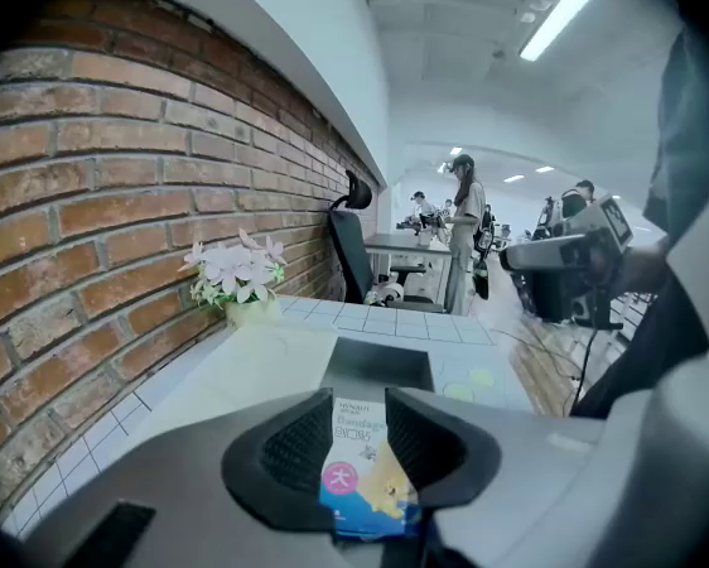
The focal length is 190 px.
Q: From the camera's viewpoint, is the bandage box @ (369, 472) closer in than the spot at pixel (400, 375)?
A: yes
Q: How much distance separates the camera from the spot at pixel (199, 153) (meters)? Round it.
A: 0.28 metres
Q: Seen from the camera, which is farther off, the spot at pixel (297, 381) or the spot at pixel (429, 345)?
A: the spot at pixel (429, 345)
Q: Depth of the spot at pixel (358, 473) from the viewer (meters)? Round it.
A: 0.12 metres
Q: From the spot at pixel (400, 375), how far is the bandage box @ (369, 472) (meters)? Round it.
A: 0.14 metres
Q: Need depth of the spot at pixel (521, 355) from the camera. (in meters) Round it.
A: 1.27 metres
